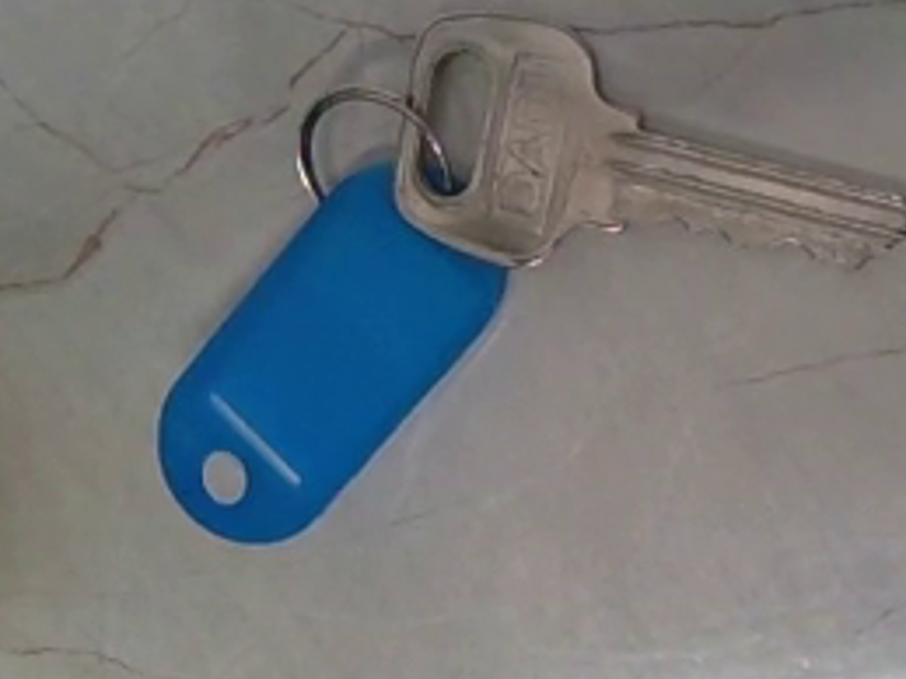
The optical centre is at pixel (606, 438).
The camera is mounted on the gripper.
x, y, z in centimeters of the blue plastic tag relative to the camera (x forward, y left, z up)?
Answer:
[14.5, 2.5, 1.4]
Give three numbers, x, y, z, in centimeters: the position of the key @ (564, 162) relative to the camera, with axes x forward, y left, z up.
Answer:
[13.7, 0.4, 2.7]
